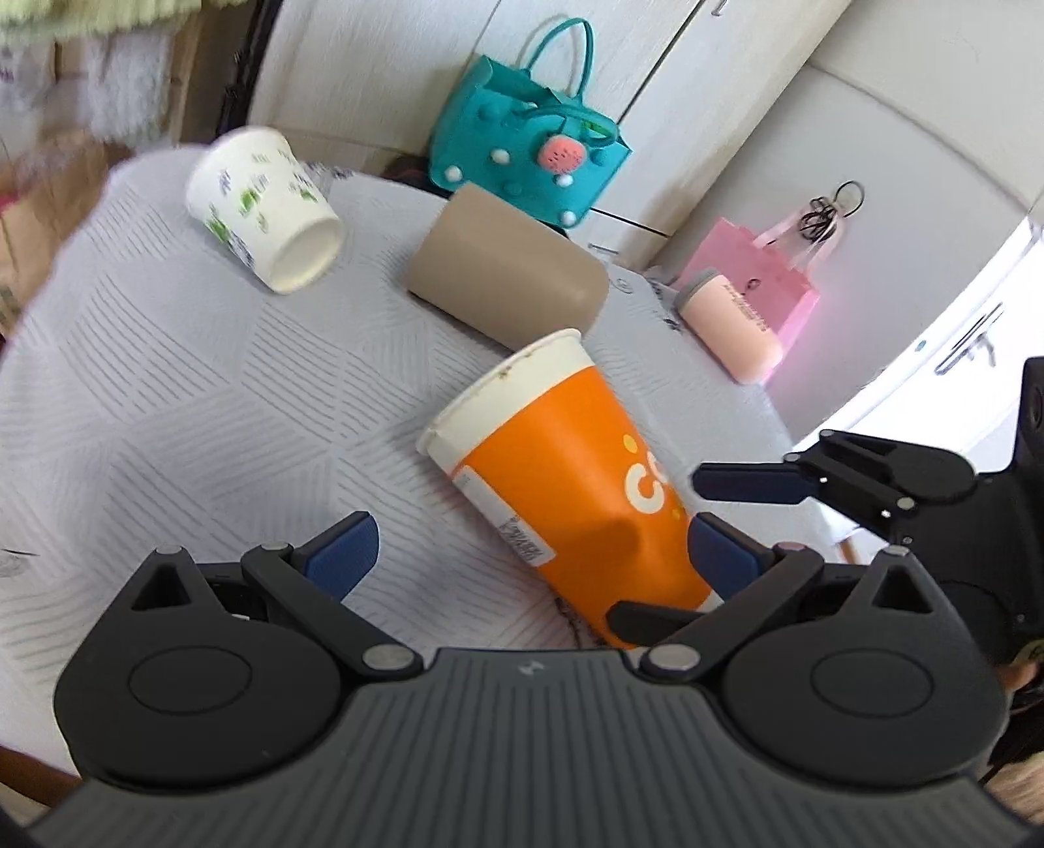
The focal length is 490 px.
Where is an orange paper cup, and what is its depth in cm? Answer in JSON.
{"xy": [541, 445], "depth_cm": 17.5}
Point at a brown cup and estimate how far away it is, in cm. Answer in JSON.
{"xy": [491, 266], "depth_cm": 25.7}
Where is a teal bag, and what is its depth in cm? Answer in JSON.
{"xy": [513, 136], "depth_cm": 66.9}
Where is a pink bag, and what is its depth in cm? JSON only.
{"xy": [770, 278], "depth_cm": 88.3}
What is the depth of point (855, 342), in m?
0.770
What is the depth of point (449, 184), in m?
0.730
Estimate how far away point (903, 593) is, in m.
0.069
